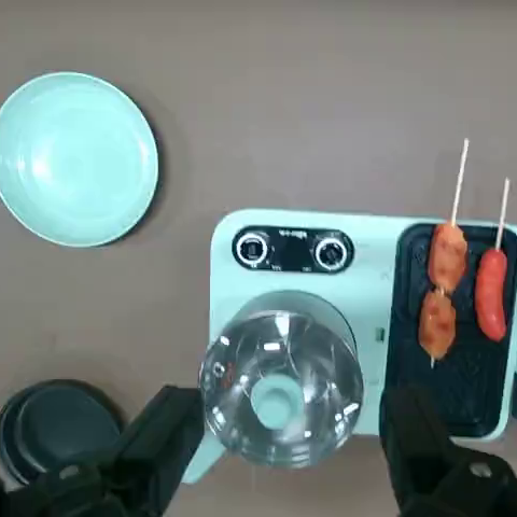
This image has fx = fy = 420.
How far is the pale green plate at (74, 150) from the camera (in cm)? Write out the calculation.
Actual size ≈ 20.1 cm
Edges: (73, 72), (73, 246)
Apparent size = 246 - 72 = 174 px
Distance = focal length * actual size / apparent size = 420 * 20.1 / 174 = 48.5 cm
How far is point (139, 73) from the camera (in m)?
0.490
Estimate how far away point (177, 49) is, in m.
0.485
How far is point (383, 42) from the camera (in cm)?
47.9
